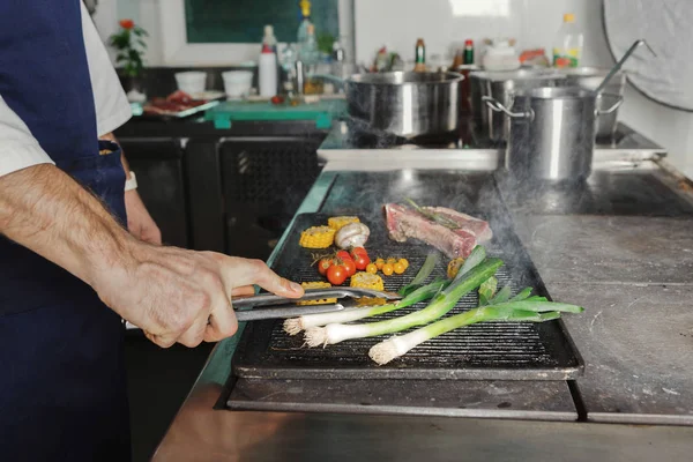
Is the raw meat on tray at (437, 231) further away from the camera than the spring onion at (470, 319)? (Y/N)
Y.

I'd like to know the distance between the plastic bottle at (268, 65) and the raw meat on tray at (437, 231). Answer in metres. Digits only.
1.70

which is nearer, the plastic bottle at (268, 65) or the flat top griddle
flat top griddle

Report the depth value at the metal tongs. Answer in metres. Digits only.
1.23

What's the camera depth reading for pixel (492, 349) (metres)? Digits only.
1.20

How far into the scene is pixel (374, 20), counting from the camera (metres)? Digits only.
3.05

